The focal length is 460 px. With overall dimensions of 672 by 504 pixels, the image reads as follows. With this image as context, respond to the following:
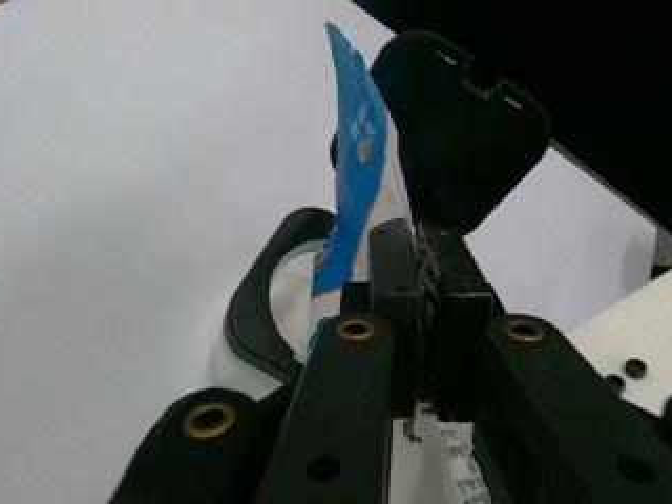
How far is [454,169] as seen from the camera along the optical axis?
0.603 feet

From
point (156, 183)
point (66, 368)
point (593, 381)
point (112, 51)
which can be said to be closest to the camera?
point (593, 381)

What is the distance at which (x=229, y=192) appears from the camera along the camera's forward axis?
0.951 feet

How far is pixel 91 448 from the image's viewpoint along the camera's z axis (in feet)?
0.681

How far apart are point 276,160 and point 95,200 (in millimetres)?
111

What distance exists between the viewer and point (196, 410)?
0.202ft

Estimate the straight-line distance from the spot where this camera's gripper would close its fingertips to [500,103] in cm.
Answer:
9.1

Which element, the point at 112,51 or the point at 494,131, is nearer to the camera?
the point at 494,131

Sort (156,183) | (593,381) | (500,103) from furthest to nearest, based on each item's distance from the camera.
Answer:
(156,183) > (500,103) > (593,381)

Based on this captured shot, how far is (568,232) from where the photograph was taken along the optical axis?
377 millimetres

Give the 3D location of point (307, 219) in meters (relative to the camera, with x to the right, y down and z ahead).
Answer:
(-0.012, -0.014, 0.200)

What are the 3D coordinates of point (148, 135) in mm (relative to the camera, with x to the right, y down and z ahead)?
(-116, -72, 290)

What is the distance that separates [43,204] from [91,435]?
0.405ft

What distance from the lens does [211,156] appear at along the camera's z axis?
0.298 m

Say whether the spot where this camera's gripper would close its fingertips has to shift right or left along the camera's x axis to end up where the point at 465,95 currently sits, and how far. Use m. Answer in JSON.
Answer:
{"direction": "right", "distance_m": 0.032}

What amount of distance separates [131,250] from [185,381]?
77 mm

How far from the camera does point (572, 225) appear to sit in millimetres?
382

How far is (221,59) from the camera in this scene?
1.112 feet

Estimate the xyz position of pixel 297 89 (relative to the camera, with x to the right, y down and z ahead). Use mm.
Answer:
(-29, -124, 350)

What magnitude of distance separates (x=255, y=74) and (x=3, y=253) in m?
0.200

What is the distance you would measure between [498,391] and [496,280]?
27.6 centimetres

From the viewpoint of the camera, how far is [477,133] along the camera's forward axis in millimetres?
173

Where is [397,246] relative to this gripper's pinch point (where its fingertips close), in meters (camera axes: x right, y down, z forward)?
(-0.003, -0.003, -0.008)

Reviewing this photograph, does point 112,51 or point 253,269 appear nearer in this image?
point 253,269

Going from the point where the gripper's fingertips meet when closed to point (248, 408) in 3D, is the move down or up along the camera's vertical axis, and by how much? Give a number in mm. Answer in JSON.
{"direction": "down", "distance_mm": 19}

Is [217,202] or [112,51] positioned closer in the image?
[217,202]

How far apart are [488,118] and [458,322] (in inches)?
4.53
